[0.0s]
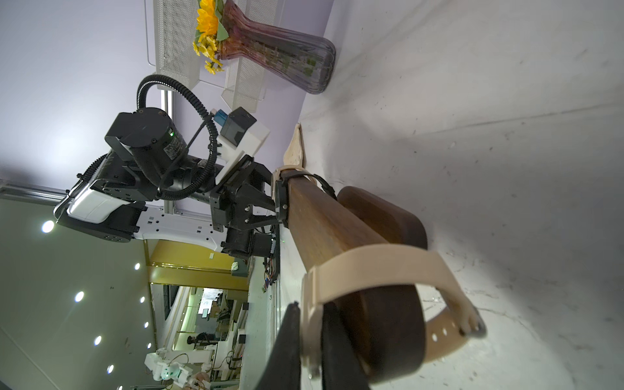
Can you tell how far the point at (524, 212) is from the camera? Close to 106 mm.
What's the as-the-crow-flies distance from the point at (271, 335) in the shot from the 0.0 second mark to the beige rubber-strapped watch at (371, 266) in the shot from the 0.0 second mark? They're about 532 mm apart.
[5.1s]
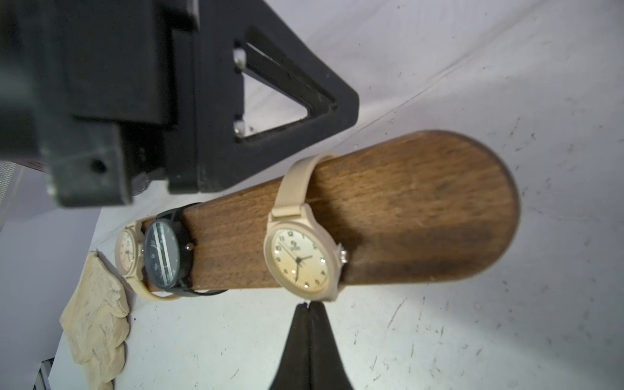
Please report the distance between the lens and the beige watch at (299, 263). It's roughly 84 mm from the lens.
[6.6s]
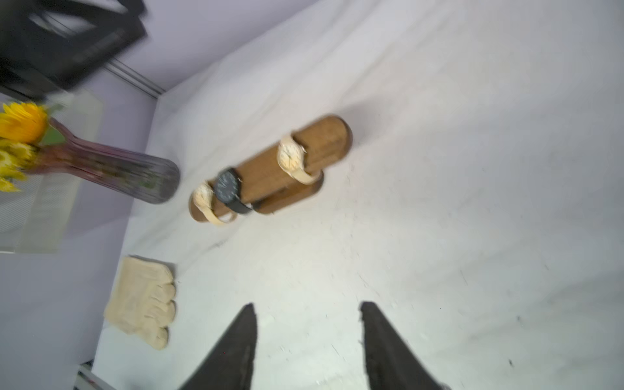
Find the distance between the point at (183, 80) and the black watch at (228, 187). Close to 572 mm.
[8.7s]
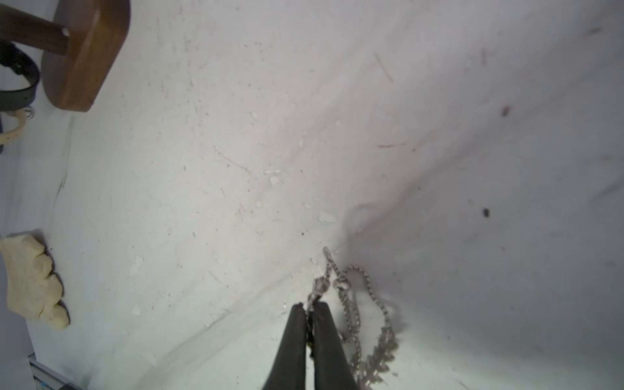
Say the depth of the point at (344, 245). 111 mm or so.
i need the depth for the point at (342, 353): Approximately 67 mm.
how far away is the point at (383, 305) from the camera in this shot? Looks like 107 mm.
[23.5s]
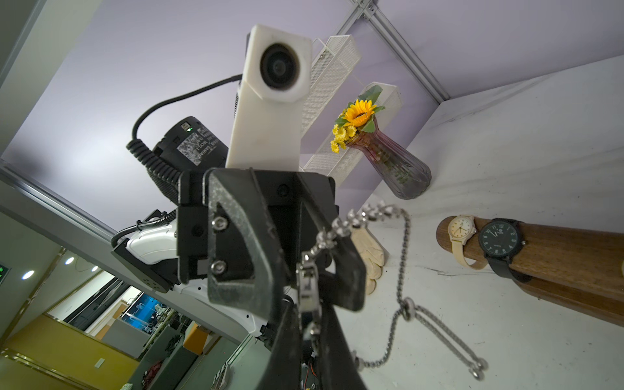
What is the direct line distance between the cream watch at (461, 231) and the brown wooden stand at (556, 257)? Roughly 89 mm in a straight line.
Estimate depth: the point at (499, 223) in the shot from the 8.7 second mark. It's roughly 83 mm from the lens.
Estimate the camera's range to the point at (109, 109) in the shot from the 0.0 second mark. 655 mm from the camera.
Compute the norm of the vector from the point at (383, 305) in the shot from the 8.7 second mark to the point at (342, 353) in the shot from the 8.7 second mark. Around 48 mm, point to point.
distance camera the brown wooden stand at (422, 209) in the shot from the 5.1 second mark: Estimated at 71 mm.
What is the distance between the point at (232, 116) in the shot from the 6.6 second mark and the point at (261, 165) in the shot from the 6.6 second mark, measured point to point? The distance is about 260 mm.
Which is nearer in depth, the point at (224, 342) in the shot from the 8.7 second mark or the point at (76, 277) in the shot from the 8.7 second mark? The closer one is the point at (224, 342) in the shot from the 8.7 second mark.
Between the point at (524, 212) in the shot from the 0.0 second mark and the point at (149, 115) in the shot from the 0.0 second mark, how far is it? Somewhere around 339 mm.
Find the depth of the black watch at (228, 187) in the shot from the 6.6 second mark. Somewhere near 289 mm.
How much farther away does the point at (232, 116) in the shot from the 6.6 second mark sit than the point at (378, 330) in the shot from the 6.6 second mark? 406 mm.
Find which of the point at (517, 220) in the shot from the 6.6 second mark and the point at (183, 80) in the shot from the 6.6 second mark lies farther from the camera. The point at (183, 80) in the shot from the 6.6 second mark is deeper.
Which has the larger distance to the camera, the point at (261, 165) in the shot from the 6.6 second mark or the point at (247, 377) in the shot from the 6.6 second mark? The point at (261, 165) in the shot from the 6.6 second mark, by depth.
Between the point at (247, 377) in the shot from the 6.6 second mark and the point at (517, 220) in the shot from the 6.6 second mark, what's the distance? Close to 264 mm.
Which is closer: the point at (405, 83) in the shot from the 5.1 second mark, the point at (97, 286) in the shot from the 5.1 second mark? The point at (405, 83) in the shot from the 5.1 second mark is nearer.
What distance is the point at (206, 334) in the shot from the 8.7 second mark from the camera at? It's roughly 172 mm from the lens.
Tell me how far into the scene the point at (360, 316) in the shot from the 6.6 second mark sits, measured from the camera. 256 mm.
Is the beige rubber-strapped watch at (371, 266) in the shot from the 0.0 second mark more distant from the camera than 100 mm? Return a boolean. False
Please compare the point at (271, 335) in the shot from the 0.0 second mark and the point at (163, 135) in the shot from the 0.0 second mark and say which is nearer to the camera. Going with the point at (163, 135) in the shot from the 0.0 second mark.
